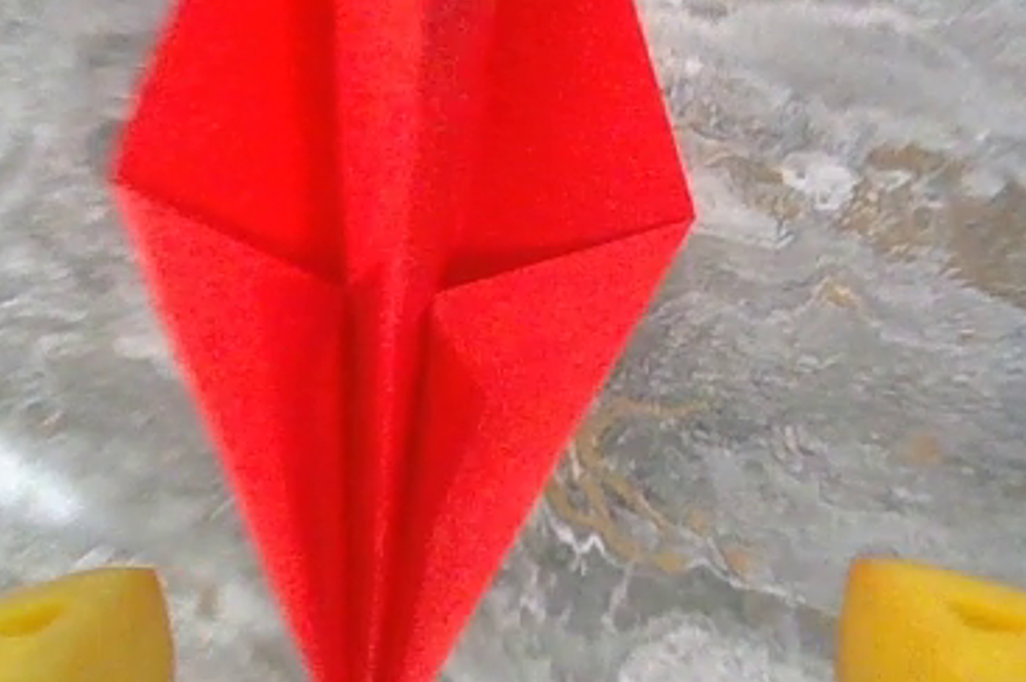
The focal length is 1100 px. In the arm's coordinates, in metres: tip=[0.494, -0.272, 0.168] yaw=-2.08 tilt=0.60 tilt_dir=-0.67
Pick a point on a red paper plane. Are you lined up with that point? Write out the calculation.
Red paper plane: at (403, 185)
Where the gripper would land if lowered vertically: (427, 480)
Error right in the picture ≈ -0.006 m
Error up in the picture ≈ 0.056 m
Picture right, in the arm's axes = (cos(yaw), sin(yaw)) = (cos(-2.08), sin(-2.08)) = (-0.487, -0.873)
Picture up, in the arm's axes = (-sin(yaw), cos(yaw)) = (0.873, -0.487)
Move = error right × picture right + error up × picture up = -0.006 × (-0.487, -0.873) + 0.056 × (0.873, -0.487) = (0.052, -0.022) m
New position = tip + move = (0.494, -0.272) + (0.052, -0.022) = (0.546, -0.294) m
Length of the move = √(0.052² + (-0.022)²) = 0.056 m
Lined up (within 0.02 m)? 0.056 ≥ 0.02, so no
